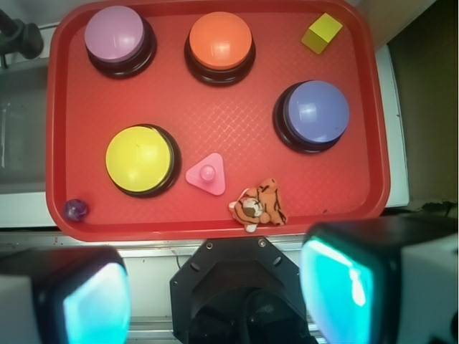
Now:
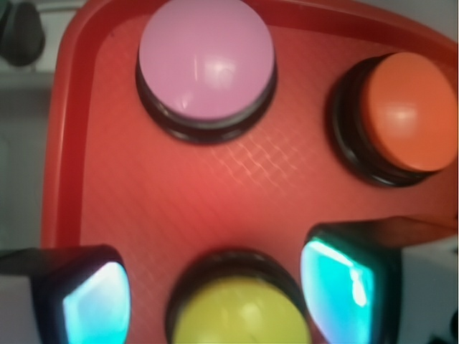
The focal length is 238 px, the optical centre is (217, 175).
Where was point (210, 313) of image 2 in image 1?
[120, 139]
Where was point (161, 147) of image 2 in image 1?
[102, 83]
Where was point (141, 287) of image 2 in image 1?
[97, 152]
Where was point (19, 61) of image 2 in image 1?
[30, 56]
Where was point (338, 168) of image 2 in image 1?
[193, 80]
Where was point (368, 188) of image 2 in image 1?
[211, 89]
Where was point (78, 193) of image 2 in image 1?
[64, 109]
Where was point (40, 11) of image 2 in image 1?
[40, 28]
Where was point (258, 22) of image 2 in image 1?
[134, 15]
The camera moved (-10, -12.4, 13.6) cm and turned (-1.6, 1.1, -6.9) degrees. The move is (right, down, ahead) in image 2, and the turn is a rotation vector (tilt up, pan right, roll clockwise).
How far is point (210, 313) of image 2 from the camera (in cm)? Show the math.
Same point in image 1: (120, 139)
Lens distortion: small
Without the rotation = (120, 139) rotated by (1.6, -1.1, 6.9) degrees = (120, 120)
Disparity in y = 120 - 313 = -193 px
Pixels from centre = 120 - 175 = -55 px
Depth = (focal length * move down - pixels from centre * move ahead) / disparity = (238 * (-12.4) - (-55) * 13.6) / (-193) = (-2951.2 - (-748)) / (-193) = -2203.2 / (-193) = 11.4 cm
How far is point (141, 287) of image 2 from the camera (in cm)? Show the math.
Same point in image 1: (97, 152)
Lens distortion: small
Without the rotation = (97, 152) rotated by (1.6, -1.1, 6.9) degrees = (95, 130)
Disparity in y = 130 - 287 = -157 px
Pixels from centre = 130 - 175 = -45 px
Depth = (focal length * move down - pixels from centre * move ahead) / disparity = (238 * (-12.4) - (-45) * 13.6) / (-157) = (-2951.2 - (-612)) / (-157) = -2339.2 / (-157) = 14.9 cm
